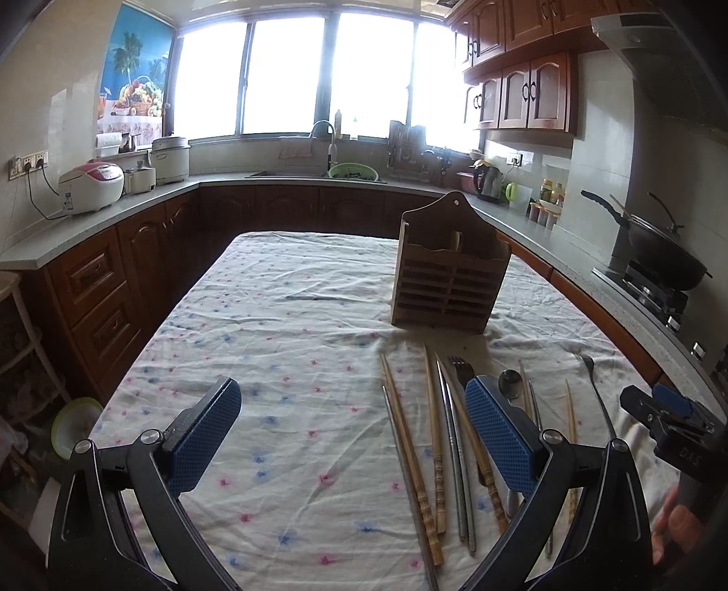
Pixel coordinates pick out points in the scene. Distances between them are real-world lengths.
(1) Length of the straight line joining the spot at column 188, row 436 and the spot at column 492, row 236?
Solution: 414 millimetres
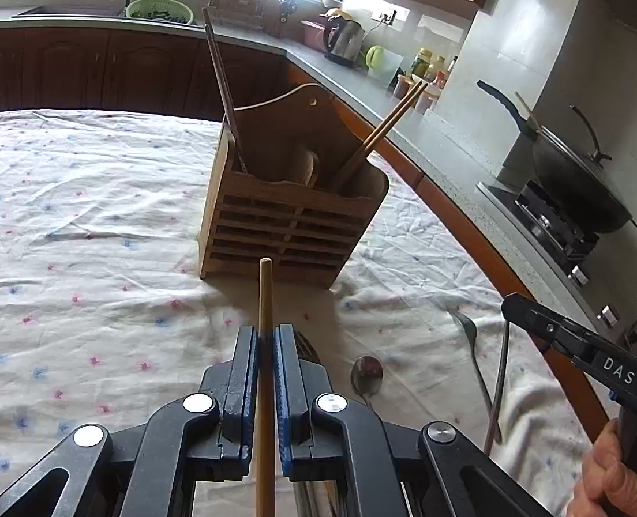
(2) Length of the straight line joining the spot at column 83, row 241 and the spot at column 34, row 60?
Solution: 1219 millimetres
